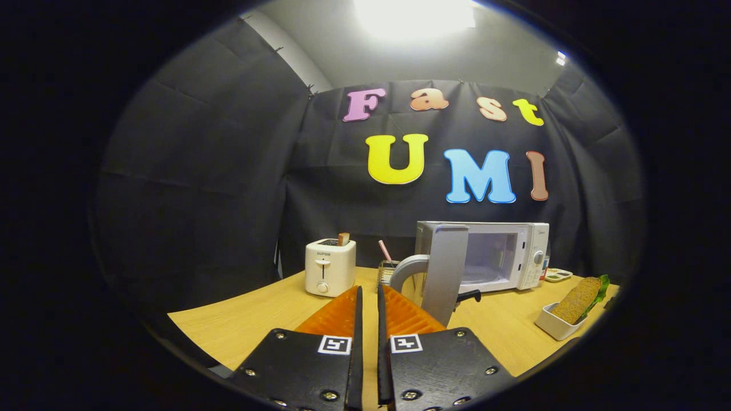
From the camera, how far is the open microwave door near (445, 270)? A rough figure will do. Somewhere near 14 centimetres.
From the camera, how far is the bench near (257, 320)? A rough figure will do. Somewhere near 28 centimetres.
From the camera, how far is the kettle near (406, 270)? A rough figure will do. Somewhere near 17 centimetres.
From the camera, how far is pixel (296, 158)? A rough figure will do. Somewhere near 95 centimetres.
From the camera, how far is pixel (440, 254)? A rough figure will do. Somewhere near 14 centimetres.
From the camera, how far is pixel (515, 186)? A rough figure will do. Somewhere near 67 centimetres.
